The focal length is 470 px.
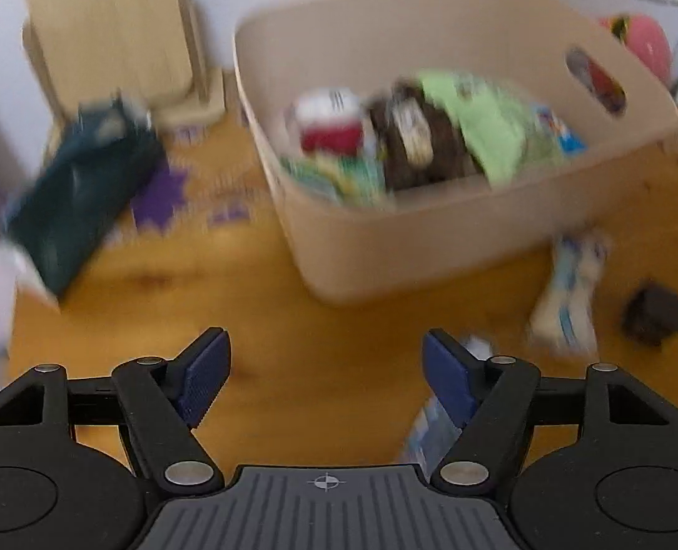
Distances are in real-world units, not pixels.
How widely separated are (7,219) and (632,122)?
0.467m

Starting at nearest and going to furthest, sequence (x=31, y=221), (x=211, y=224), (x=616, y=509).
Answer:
1. (x=616, y=509)
2. (x=31, y=221)
3. (x=211, y=224)

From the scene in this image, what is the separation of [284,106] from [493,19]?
0.204 m

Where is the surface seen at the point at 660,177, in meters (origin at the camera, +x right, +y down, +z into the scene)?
(0.332, -0.093, 0.392)

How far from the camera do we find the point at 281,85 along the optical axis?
1.139 feet

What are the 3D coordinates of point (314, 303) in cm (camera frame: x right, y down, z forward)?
(-1.7, 1.9, 31.6)

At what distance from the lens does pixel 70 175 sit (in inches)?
11.27

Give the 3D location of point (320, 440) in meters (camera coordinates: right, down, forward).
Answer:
(-0.011, 0.099, 0.270)

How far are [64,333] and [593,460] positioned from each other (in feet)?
1.081

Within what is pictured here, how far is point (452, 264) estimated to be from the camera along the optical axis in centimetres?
29.6

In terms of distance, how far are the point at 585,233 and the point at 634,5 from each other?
382mm

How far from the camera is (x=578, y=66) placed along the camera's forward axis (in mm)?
343

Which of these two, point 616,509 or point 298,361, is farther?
point 298,361

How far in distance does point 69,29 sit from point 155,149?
0.443 ft

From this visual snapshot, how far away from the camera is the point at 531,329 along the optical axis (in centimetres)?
29.9

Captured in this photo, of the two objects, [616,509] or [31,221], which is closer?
[616,509]

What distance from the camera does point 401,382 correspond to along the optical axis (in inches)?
11.41

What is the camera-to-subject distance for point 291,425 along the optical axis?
273 mm

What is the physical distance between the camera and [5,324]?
52.3cm

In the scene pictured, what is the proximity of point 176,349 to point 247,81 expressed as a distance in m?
0.186

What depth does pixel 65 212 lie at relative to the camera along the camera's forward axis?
289 mm

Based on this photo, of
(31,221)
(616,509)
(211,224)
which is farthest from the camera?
(211,224)
